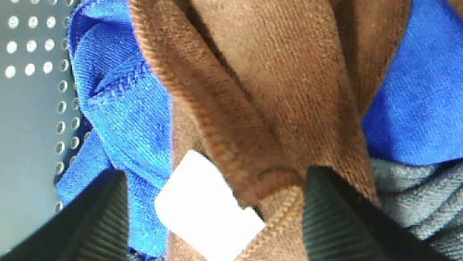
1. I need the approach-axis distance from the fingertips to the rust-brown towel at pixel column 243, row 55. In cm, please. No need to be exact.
The rust-brown towel at pixel column 243, row 55 is 4 centimeters ahead.
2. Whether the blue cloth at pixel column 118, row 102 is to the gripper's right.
No
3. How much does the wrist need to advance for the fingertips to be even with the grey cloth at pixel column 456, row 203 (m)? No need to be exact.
It's 0.04 meters.
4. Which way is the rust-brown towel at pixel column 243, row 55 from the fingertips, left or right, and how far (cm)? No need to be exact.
Looks like 1 centimeter to the right.
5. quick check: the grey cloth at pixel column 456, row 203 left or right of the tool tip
The answer is right.
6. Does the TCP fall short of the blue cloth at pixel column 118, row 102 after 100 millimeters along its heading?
No
